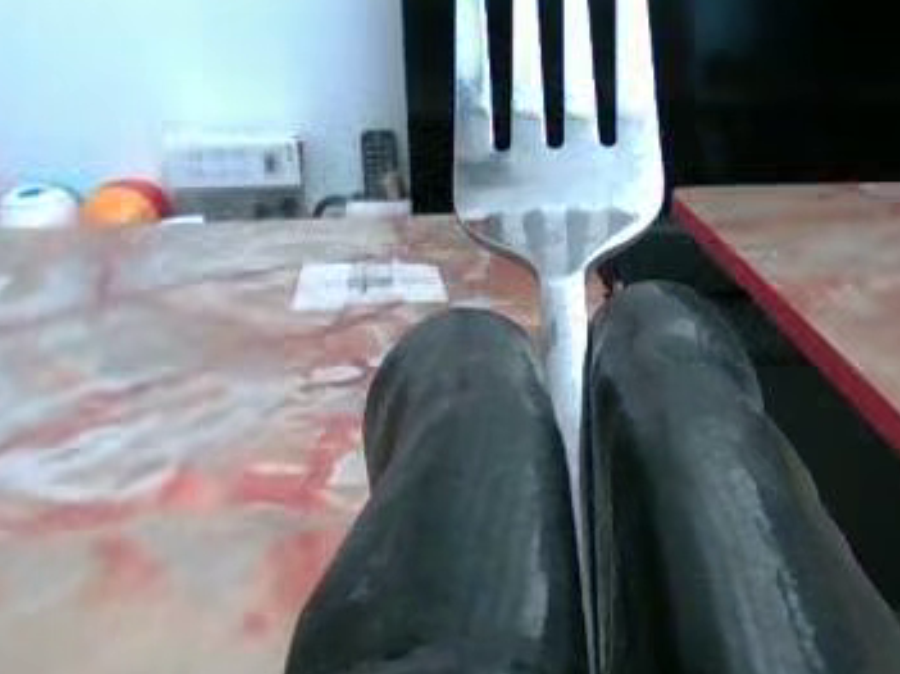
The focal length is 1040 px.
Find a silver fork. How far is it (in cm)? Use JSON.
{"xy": [557, 208], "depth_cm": 11.4}
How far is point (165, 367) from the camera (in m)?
0.55
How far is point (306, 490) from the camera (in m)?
0.43
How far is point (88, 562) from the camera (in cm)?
38.2
